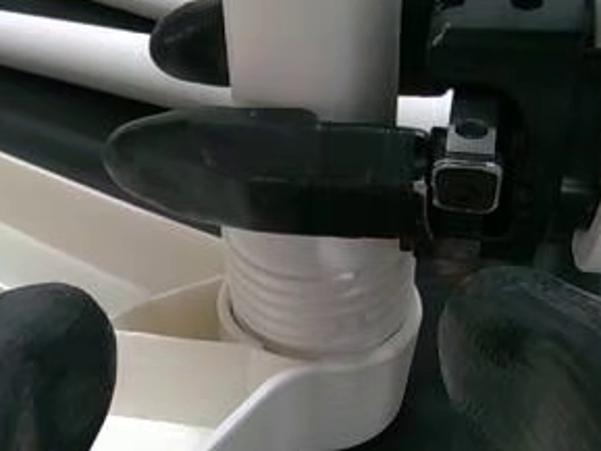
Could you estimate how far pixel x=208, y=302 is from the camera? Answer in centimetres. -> 22.1 centimetres
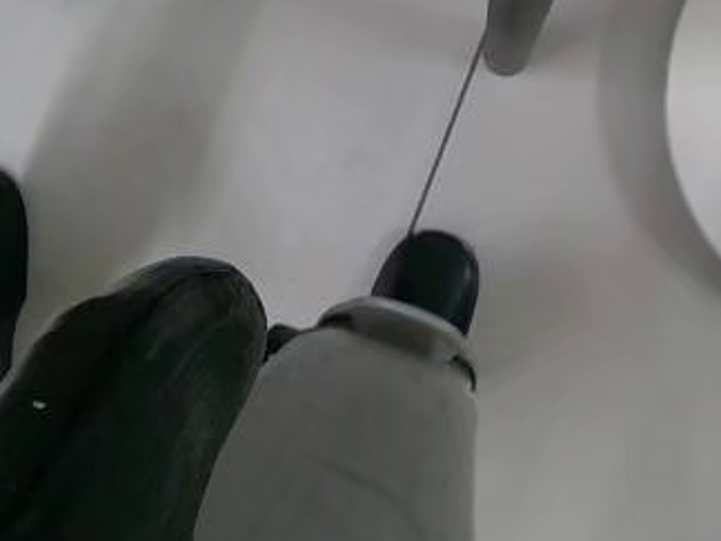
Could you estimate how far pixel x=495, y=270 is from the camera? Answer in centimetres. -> 62.0 centimetres
